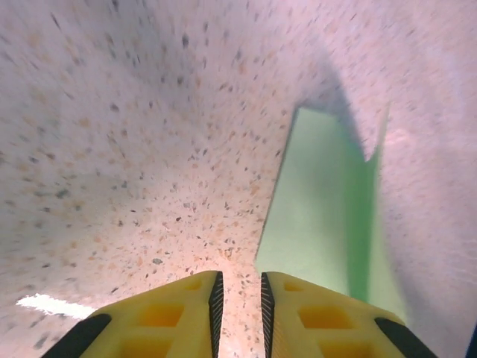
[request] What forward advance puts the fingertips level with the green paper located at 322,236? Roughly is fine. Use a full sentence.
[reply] The remaining forward travel before the fingers are even with the green paper located at 322,236 is 9cm.
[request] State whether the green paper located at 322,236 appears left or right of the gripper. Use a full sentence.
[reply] With respect to the fingers, the green paper located at 322,236 is located on the right.
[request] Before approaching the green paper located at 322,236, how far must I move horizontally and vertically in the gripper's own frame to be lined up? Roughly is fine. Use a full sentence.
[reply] The in-plane displacement from the gripper axis to the green paper located at 322,236 amounts to 5cm to the right and 5cm down.
